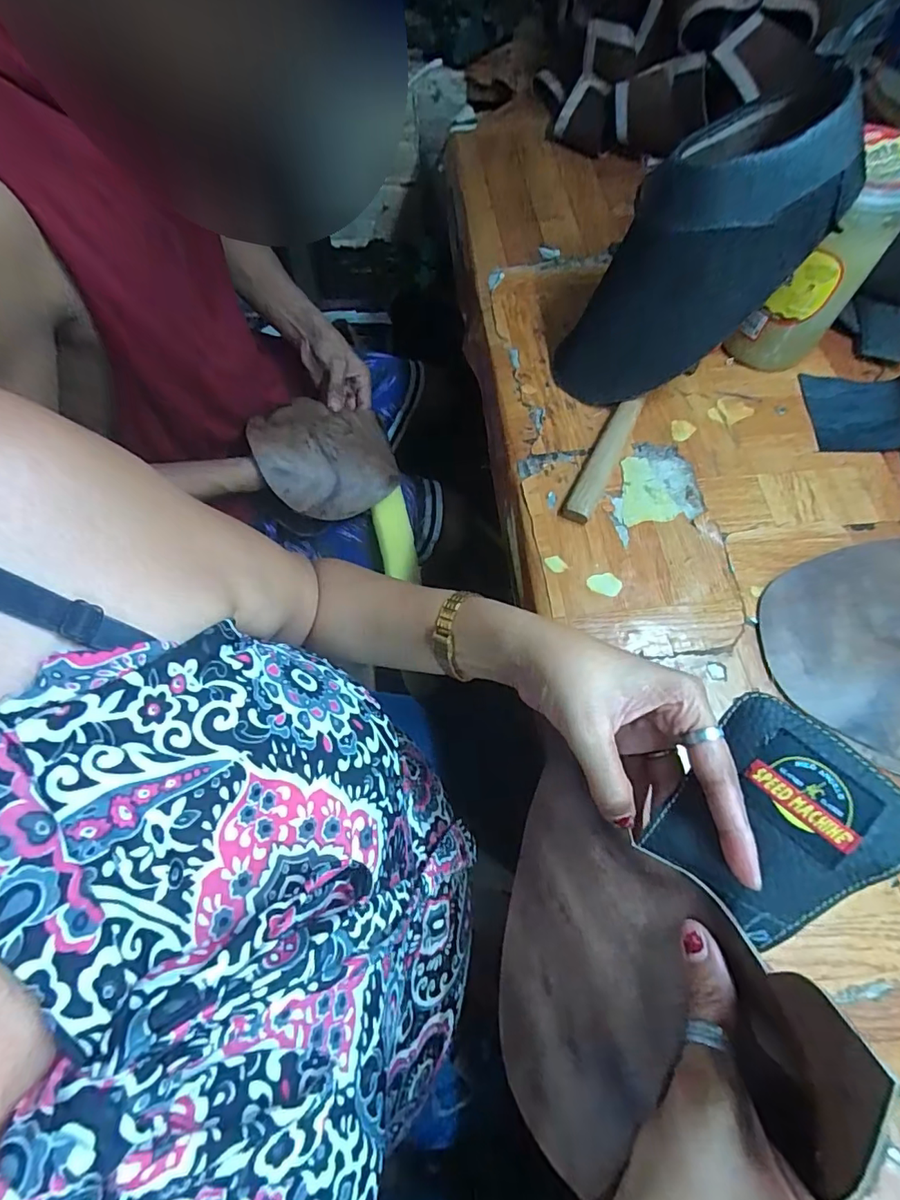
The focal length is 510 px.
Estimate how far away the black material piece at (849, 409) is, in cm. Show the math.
Edges: (802, 399), (899, 399)
Real span ≈ 9.5 cm
Span in pixels = 899 - 802 = 97 px
Distance = focal length · real span / span in pixels = 510 · 9.5 / 97 = 49.9 cm
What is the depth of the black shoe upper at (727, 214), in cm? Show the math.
Edges: (860, 83), (558, 386)
Real span ≈ 37.8 cm
Span in pixels = √((860 - 558)² + (386 - 83)²) = 428 px
Distance = focal length · real span / span in pixels = 510 · 37.8 / 428 = 45.0 cm
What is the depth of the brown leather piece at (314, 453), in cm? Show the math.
Edges: (265, 483), (384, 432)
Real span ≈ 16.4 cm
Span in pixels = √((384 - 265)² + (483 - 432)²) = 129 px
Distance = focal length · real span / span in pixels = 510 · 16.4 / 129 = 64.8 cm
